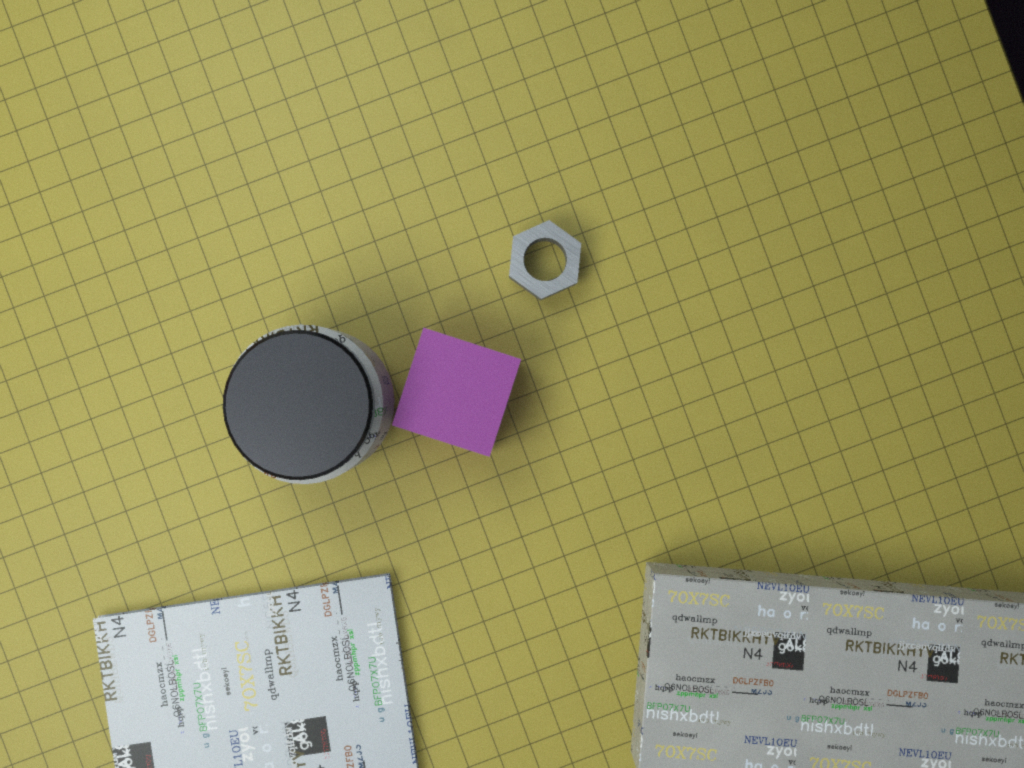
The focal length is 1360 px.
(1) Hey, how wide's the nut at x=559, y=240?
Solution: 1.7 inches.
(2) Hey, how wide's the block at x=456, y=392?
Solution: 2.1 inches.
(3) What's the 3D distance the nut at x=559, y=240 to the jar at x=307, y=403?
Solution: 6.9 inches.
